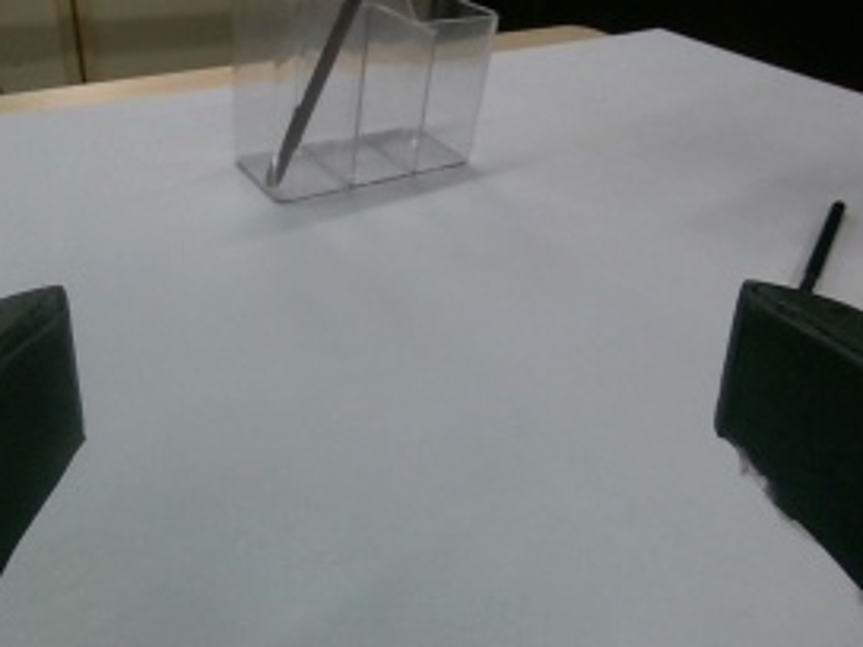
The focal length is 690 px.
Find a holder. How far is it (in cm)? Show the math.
Position in the image: (398, 109)
Edges: (237, 84), (485, 79)
Span in the image = sqrt((485 - 237)^2 + (84 - 79)^2) = 248 px
Actual span: about 13.2 cm
Distance = focal length * actual span / span in the image = 690 * 13.2 / 248 = 36.7 cm
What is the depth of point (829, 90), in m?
0.56
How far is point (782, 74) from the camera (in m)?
0.60
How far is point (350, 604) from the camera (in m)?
0.18
